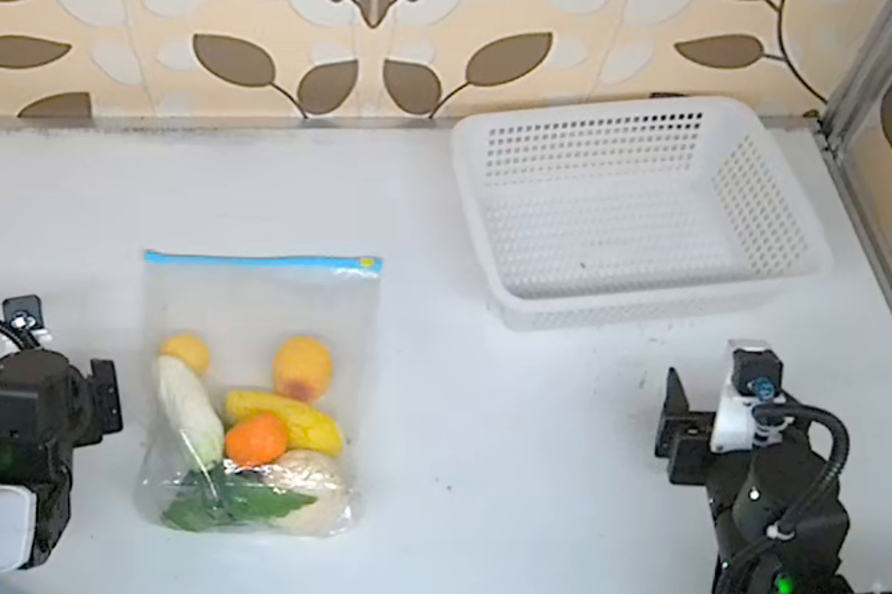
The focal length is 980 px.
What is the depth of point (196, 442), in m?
0.862
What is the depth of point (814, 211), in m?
1.004
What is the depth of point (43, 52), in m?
1.183
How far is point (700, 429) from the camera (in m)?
0.800
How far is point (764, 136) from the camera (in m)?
1.087
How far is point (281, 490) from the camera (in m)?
0.846
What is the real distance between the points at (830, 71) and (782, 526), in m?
0.745
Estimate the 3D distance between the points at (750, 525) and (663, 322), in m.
0.366
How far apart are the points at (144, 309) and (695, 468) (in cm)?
56.6
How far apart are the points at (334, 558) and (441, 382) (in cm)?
20.7
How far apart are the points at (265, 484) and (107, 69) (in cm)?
58.6
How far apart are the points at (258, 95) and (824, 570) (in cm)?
80.1
